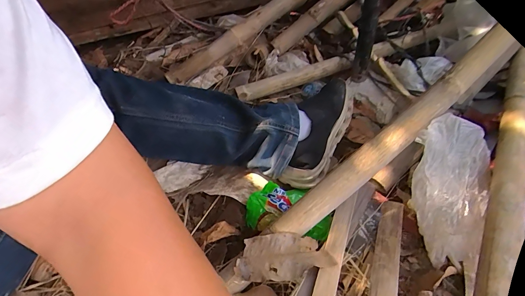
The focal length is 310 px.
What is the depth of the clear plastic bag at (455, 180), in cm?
43.6
